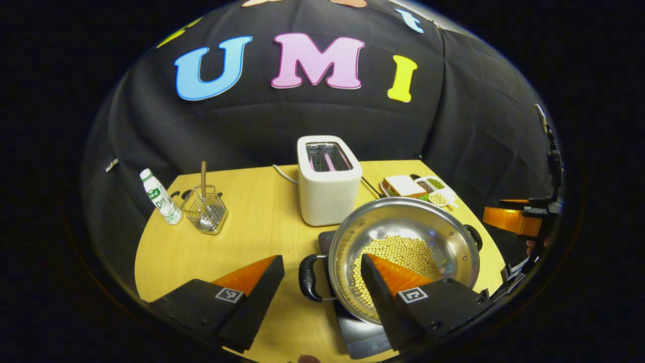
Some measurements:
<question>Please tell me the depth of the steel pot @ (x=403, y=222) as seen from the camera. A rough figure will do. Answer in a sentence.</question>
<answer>It's roughly 28 cm from the lens.</answer>
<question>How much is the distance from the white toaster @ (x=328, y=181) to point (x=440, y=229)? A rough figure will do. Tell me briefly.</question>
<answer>Around 25 cm, point to point.</answer>
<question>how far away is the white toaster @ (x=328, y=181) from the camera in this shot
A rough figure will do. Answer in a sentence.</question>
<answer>The camera is 28 cm from the white toaster @ (x=328, y=181).</answer>
